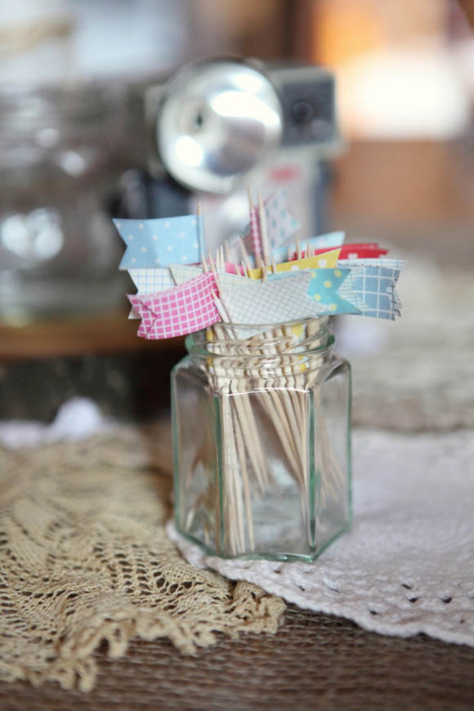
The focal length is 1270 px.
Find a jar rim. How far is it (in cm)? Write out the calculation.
Location: (263, 329)
Opposite edges: (185, 344), (333, 334)
Apparent size = √((333 − 185)² + (344 − 334)²) = 148 px
Real size ≈ 3.7 cm
Distance from the camera = focal length × real size ÷ apparent size = 1270 × 3.7 ÷ 148 = 31.8 cm
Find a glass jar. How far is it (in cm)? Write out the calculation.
Location: (261, 440)
Opposite edges: (261, 557), (263, 325)
Apparent size = √((263 − 261)² + (557 − 325)²) = 232 px
Real size ≈ 5.8 cm
Distance from the camera = focal length × real size ÷ apparent size = 1270 × 5.8 ÷ 232 = 31.8 cm
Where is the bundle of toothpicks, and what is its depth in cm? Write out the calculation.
Location: (254, 344)
Opposite edges: (249, 190), (254, 547)
Apparent size = √((254 − 249)² + (547 − 190)²) = 357 px
Real size ≈ 8.8 cm
Distance from the camera = focal length × real size ÷ apparent size = 1270 × 8.8 ÷ 357 = 31.3 cm
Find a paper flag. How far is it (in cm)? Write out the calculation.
Location: (271, 300)
Opposite edges: (224, 305), (315, 301)
Apparent size = √((315 − 224)² + (305 − 301)²) = 91 px
Real size ≈ 2.2 cm
Distance from the camera = focal length × real size ÷ apparent size = 1270 × 2.2 ÷ 91 = 30.7 cm
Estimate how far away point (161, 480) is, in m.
0.376
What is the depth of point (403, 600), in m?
0.300
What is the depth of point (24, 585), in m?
0.315
